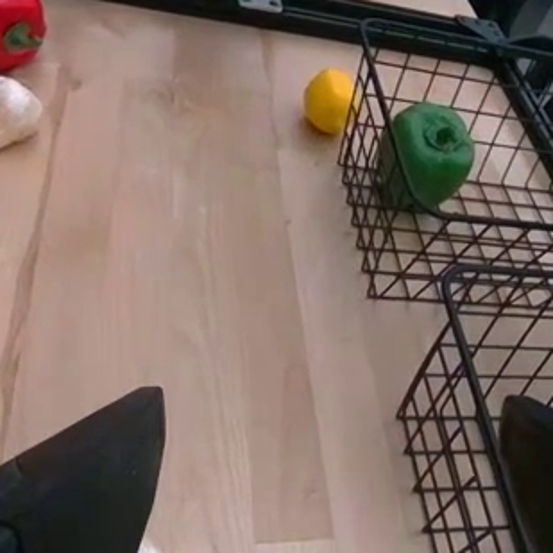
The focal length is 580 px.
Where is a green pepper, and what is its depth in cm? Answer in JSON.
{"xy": [430, 133], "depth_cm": 47.6}
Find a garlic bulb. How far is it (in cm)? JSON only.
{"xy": [13, 106], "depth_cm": 43.4}
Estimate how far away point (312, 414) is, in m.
0.382
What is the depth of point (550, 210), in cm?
58.0
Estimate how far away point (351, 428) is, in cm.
38.3
